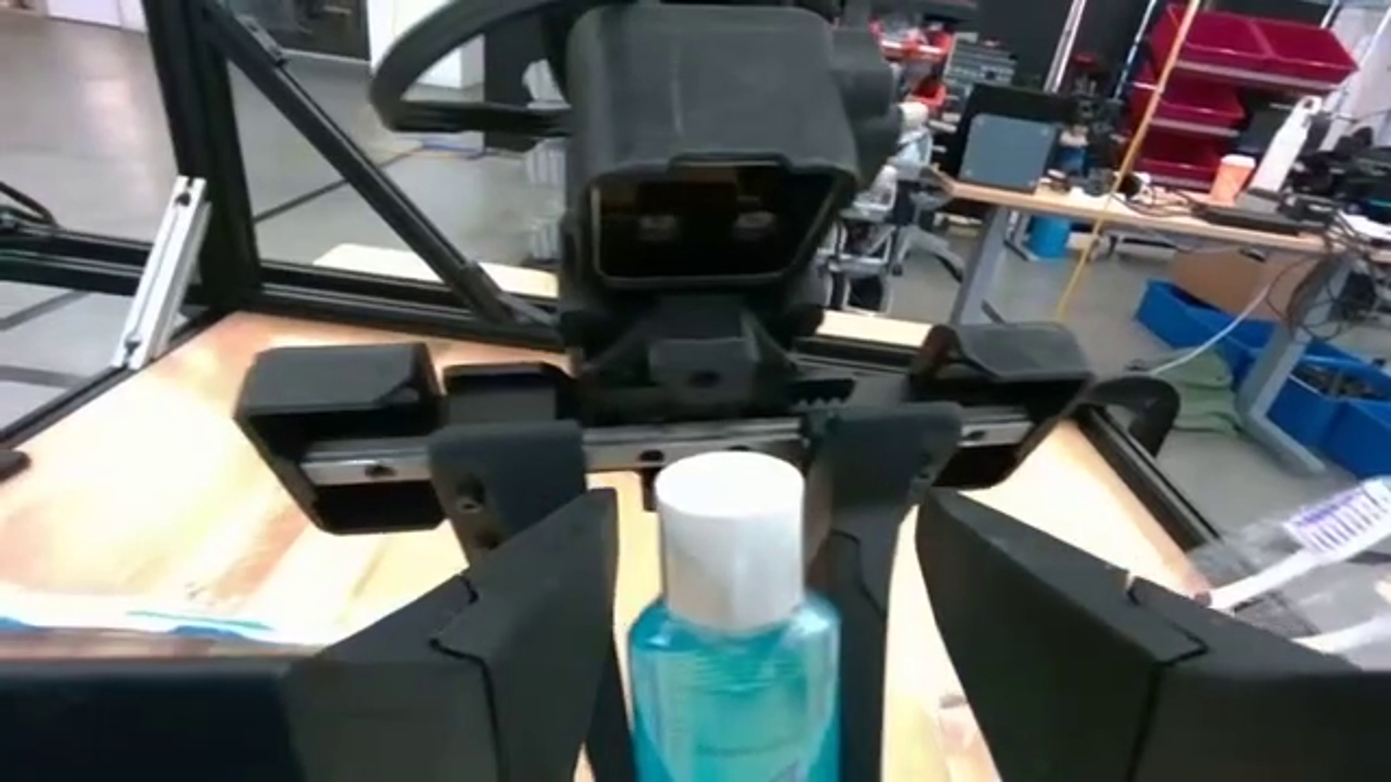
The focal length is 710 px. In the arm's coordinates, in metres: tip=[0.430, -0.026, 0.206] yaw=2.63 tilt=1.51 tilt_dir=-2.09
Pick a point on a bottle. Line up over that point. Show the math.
Bottle: at (729, 633)
Going straight down, the gripper lands at: (766, 514)
Offset right in the picture ~ -0.005 m
Offset up in the picture ~ -0.015 m
Picture right, in the arm's axes = (cos(yaw), sin(yaw)) = (cos(2.63), sin(2.63)) = (-0.872, 0.490)
Picture up, in the arm's axes = (-sin(yaw), cos(yaw)) = (-0.490, -0.872)
Move = offset right * picture right + offset up * picture up = -0.005 * (-0.872, 0.490) + (-0.015) * (-0.490, -0.872) = (0.012, 0.011) m
Target = tip + move = (0.430, -0.026) + (0.012, 0.011) = (0.442, -0.015) m
Length of the move = sqrt(0.012**2 + 0.011**2) = 0.016 m
Lined up to begin with (within 0.02 m)? 0.016 < 0.02, so yes
